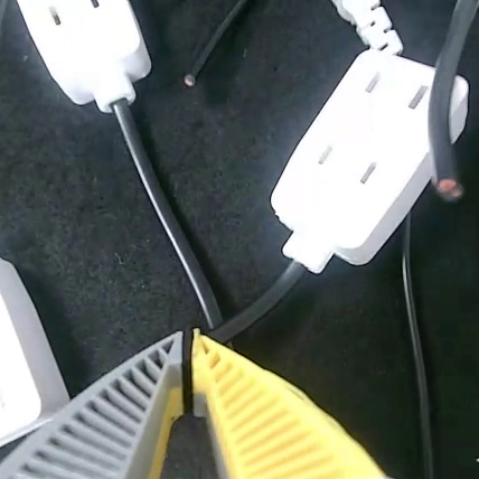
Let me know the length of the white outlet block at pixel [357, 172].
~55mm
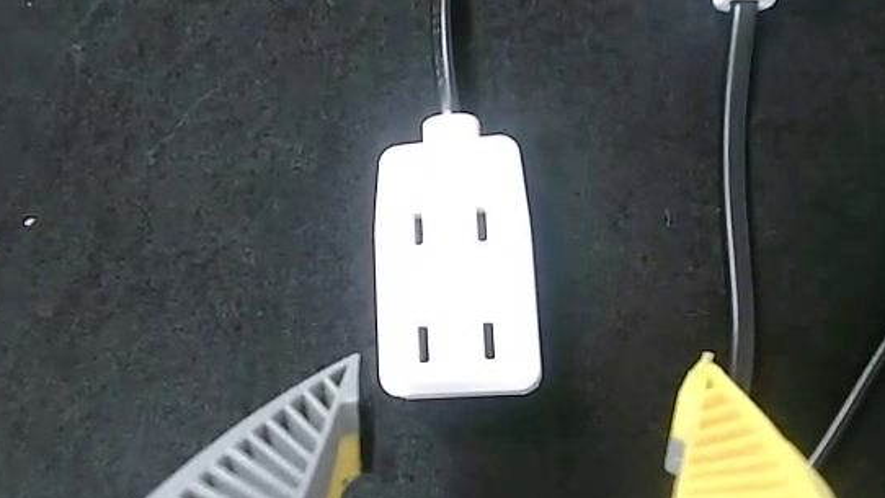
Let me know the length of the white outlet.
~56mm
